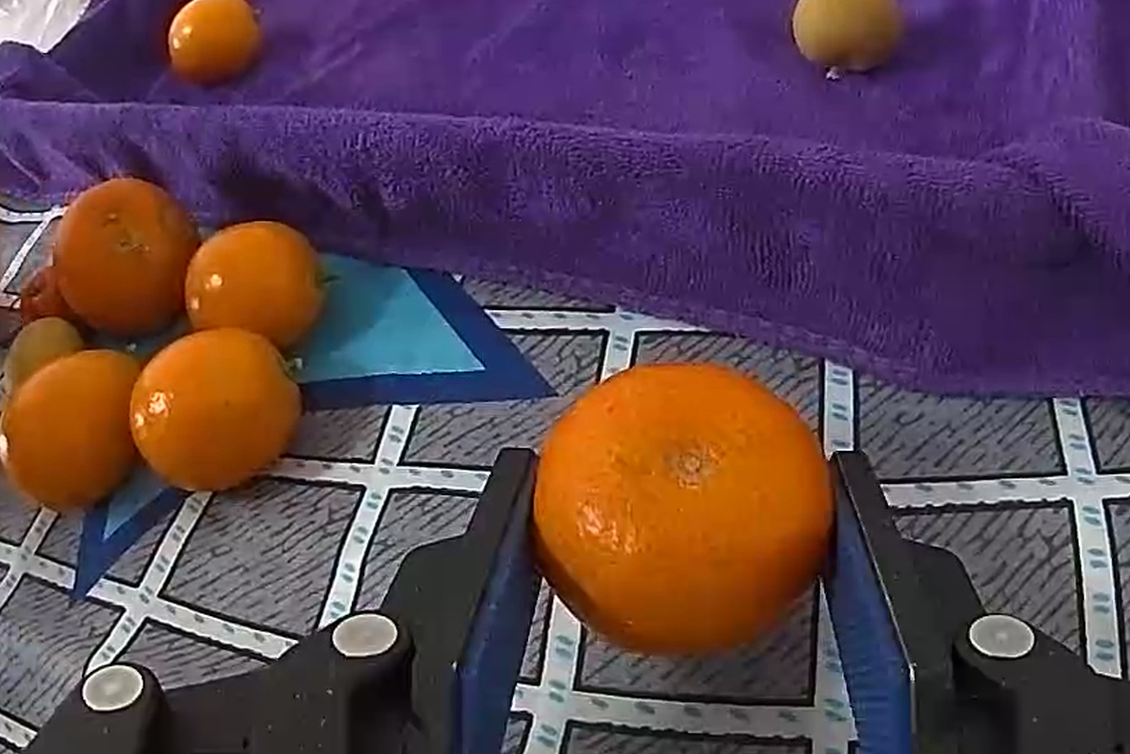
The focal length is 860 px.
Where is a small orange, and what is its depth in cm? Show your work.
Location: (684, 504)
Edges: (533, 508), (831, 508)
Apparent size = 831 - 533 = 298 px
True size ~ 3.7 cm
Distance from the camera = focal length * true size / apparent size = 860 * 3.7 / 298 = 10.7 cm
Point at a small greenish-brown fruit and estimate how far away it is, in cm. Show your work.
Location: (847, 21)
Edges: (792, 20), (904, 20)
Apparent size = 904 - 792 = 112 px
True size ~ 2.8 cm
Distance from the camera = focal length * true size / apparent size = 860 * 2.8 / 112 = 21.5 cm
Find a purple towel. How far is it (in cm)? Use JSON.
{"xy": [530, 64], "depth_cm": 23.9}
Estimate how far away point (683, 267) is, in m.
0.163
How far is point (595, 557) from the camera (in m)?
0.097
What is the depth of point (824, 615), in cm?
12.3
